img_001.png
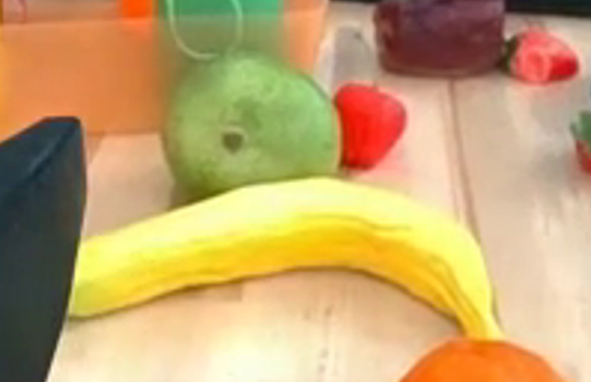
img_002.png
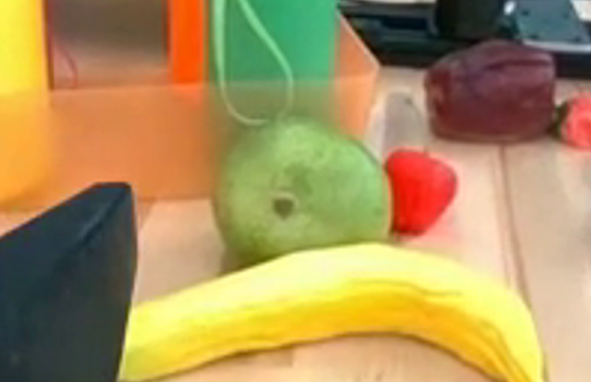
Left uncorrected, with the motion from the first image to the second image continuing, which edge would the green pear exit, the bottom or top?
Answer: Bottom
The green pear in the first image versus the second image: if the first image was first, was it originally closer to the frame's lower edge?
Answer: No
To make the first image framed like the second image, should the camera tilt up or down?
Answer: Up
